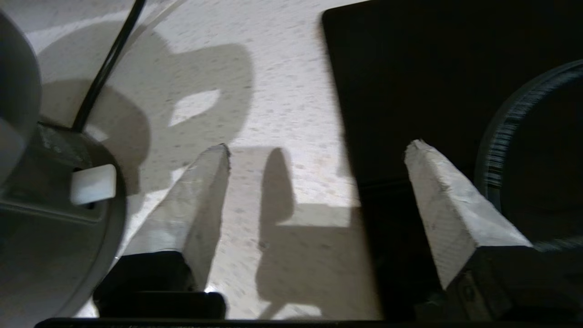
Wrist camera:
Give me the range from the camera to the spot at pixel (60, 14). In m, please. Roughly 0.248 m.
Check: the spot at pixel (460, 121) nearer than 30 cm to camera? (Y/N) Y
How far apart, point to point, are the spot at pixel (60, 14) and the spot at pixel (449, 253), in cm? Straight line: 33.0 cm.
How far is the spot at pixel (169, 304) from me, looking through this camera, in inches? I'd say 2.5 in.
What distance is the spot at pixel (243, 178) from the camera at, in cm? It's about 18.4 cm away.
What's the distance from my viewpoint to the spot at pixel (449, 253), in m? I'd say 0.089 m.
